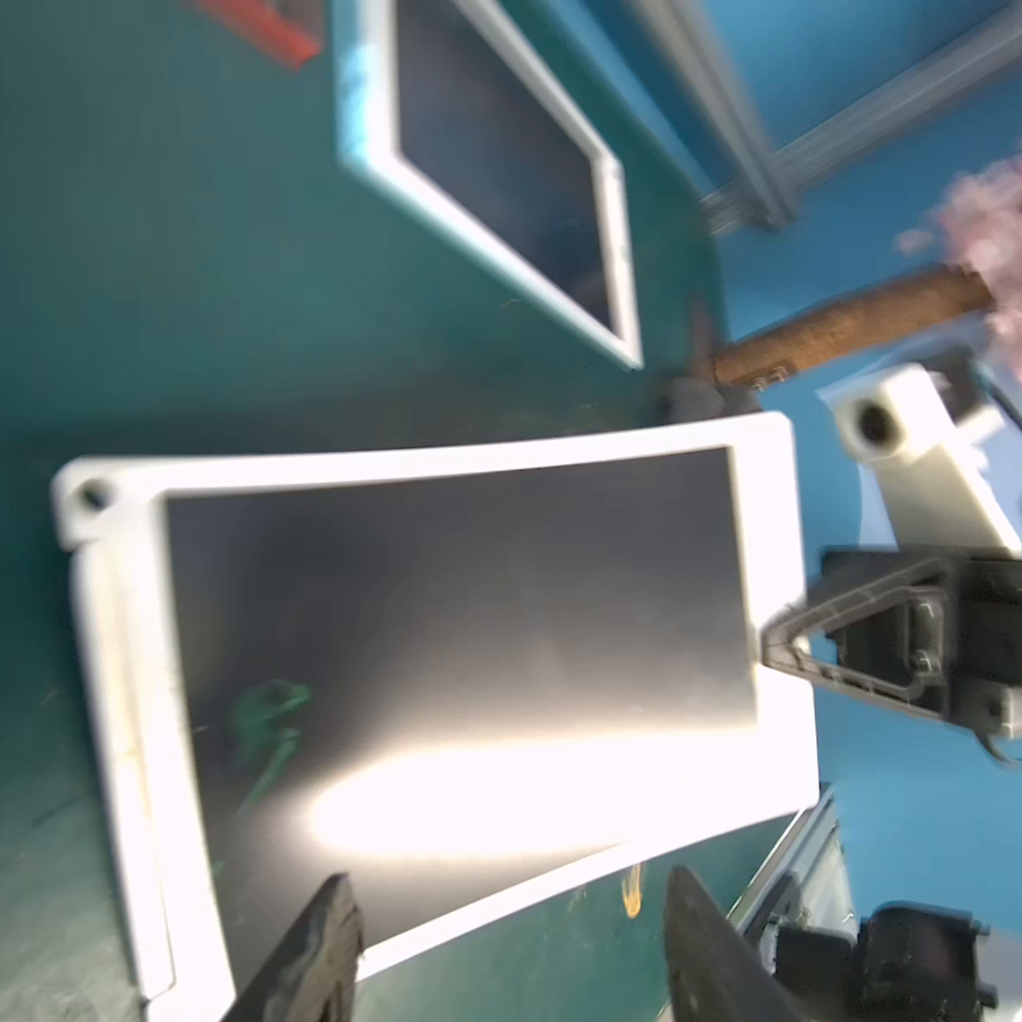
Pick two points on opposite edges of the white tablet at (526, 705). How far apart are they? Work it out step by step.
True size ≈ 25.1 cm
Edges: (98, 743), (803, 682)
Size in pixels = √((803 - 98)² + (743 - 682)²) = 708 px
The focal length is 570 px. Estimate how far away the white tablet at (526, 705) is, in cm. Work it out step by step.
Distance = focal length × true size / size in pixels = 570 × 25.1 / 708 = 20.2 cm
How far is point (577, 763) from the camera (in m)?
0.216
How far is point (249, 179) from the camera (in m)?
0.221
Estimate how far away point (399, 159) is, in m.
0.285
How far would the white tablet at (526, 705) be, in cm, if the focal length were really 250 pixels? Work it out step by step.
Distance = focal length × true size / size in pixels = 250 × 25.1 / 708 = 8.9 cm
